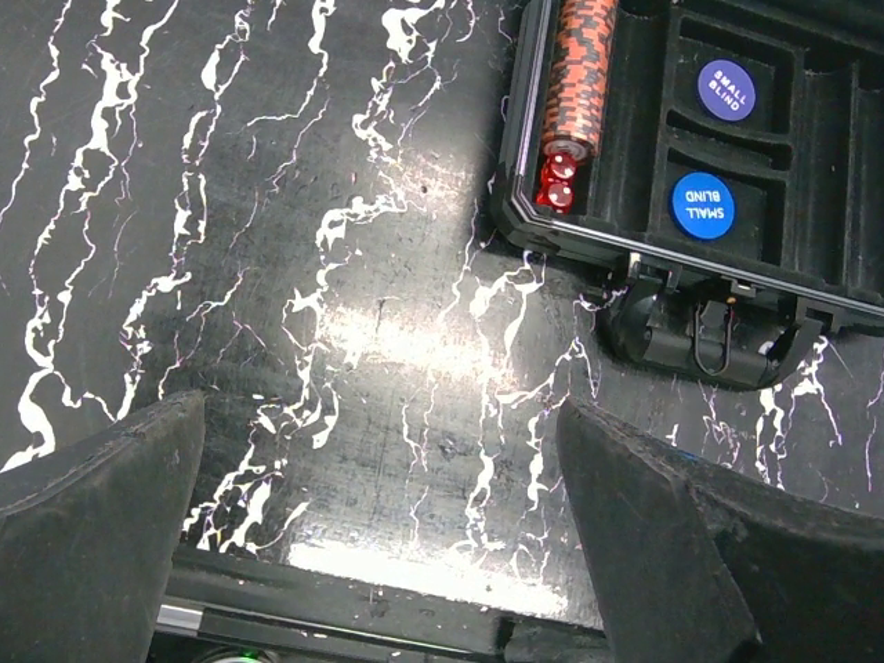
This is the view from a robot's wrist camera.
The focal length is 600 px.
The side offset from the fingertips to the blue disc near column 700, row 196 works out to 22.2cm right.
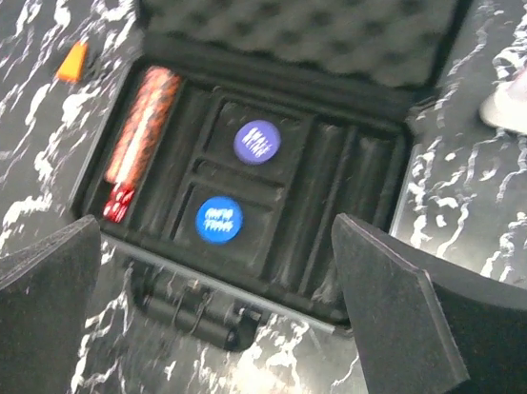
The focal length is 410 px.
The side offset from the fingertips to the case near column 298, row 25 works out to 8.6cm right.
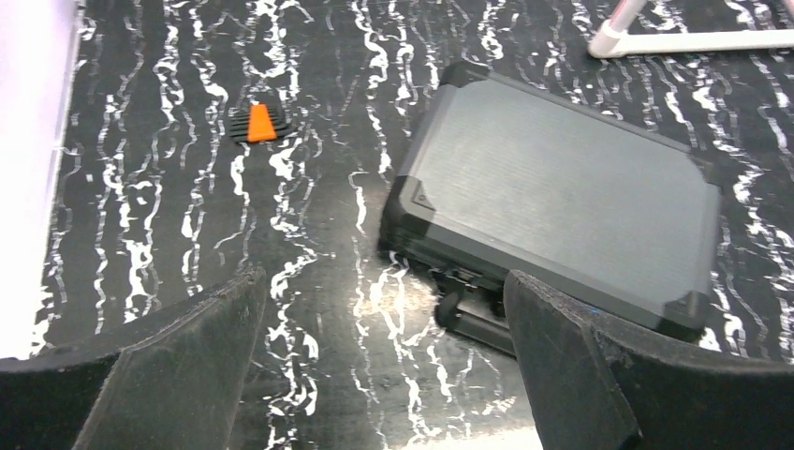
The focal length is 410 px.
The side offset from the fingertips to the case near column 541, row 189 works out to 15.1cm right.
